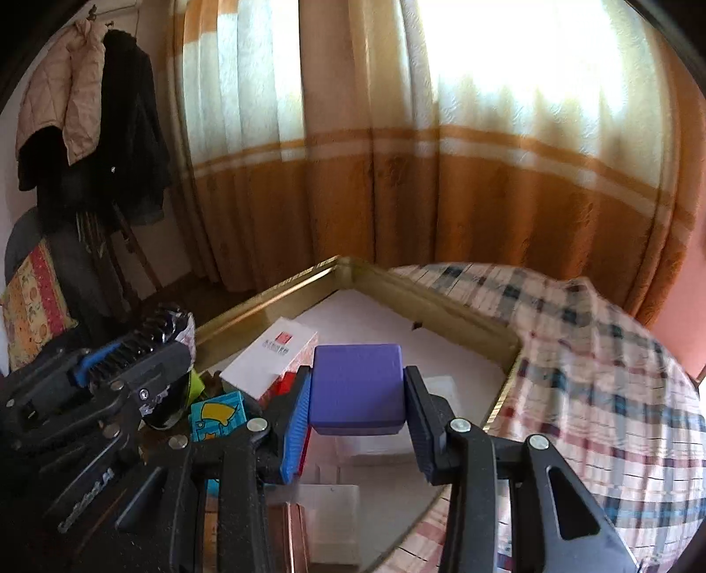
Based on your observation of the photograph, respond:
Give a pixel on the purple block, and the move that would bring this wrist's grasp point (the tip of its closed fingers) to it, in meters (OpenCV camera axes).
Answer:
[356,388], offset (-0.001, -0.002, -0.024)

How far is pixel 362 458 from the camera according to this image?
5.45 inches

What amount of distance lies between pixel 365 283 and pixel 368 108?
19.77 inches

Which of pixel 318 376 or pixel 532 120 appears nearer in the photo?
pixel 318 376

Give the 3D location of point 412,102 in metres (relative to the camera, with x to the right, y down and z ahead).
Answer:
(0.121, -0.429, 0.451)

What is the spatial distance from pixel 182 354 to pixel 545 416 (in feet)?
0.823

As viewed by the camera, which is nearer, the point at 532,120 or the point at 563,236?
the point at 532,120

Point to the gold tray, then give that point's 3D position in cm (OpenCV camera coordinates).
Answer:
[441,304], at (7.3, 0.1, 22.3)

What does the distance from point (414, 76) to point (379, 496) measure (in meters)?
0.665

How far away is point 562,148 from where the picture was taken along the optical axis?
35.4 centimetres

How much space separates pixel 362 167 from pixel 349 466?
0.624m

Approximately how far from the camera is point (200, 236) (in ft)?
4.145

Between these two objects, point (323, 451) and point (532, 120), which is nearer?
point (323, 451)

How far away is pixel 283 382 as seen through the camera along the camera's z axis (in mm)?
165

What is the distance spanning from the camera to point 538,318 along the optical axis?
0.251 metres

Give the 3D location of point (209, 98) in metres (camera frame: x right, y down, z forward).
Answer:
(-0.615, -0.863, 0.761)

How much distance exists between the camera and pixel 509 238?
497mm

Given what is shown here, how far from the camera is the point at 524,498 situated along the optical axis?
0.049m

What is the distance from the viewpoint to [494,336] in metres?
0.192
